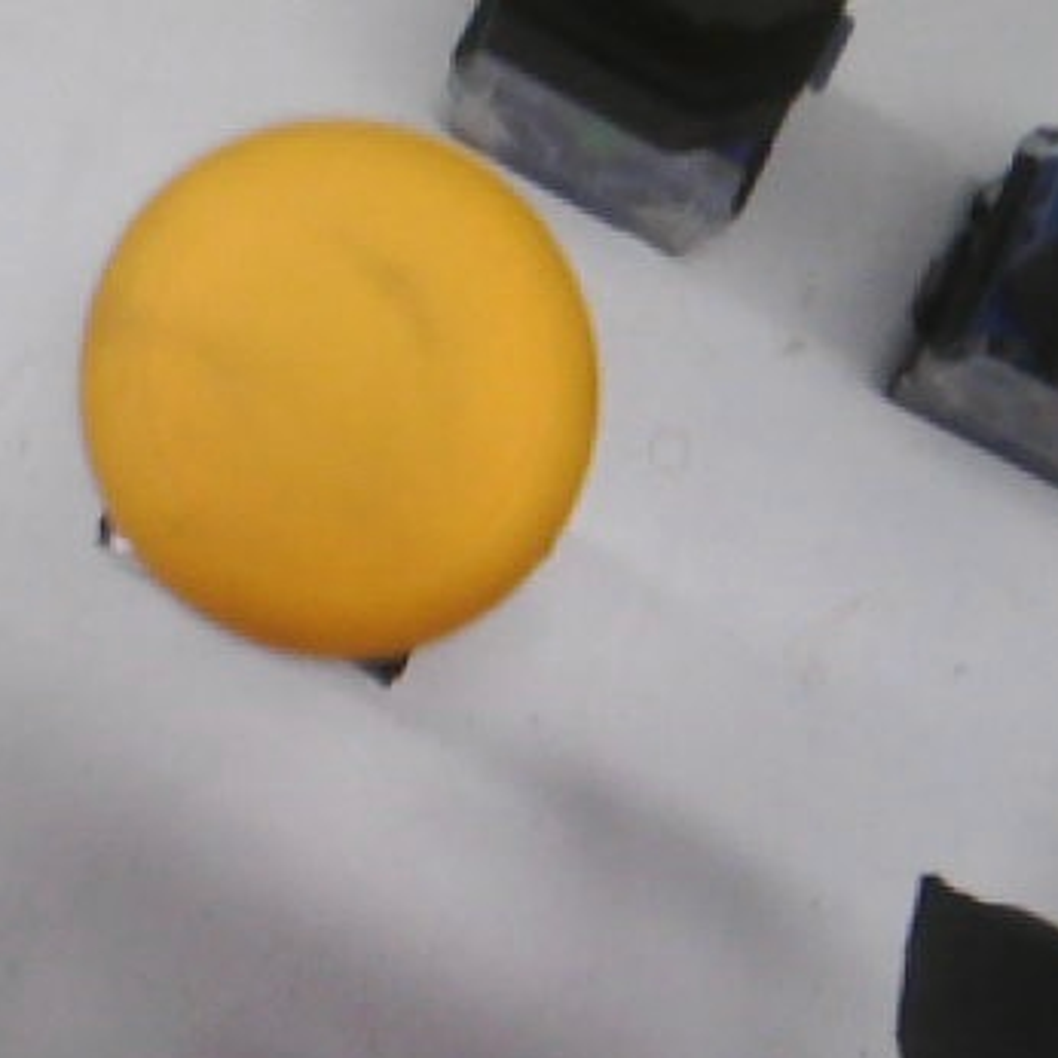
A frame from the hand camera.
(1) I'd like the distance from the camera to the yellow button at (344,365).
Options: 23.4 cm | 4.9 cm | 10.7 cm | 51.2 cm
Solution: 10.7 cm
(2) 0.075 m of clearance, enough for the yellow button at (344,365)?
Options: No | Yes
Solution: Yes
